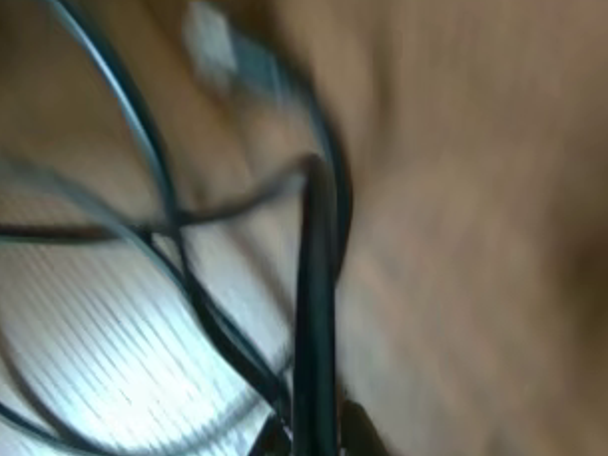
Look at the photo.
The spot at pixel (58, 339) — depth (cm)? 20.6 cm
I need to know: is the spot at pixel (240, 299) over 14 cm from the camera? yes
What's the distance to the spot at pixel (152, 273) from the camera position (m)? 0.200 m
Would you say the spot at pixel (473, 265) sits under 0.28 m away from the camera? yes
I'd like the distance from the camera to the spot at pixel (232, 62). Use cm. 19.6 cm
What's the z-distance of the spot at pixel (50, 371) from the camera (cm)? 20.6 cm
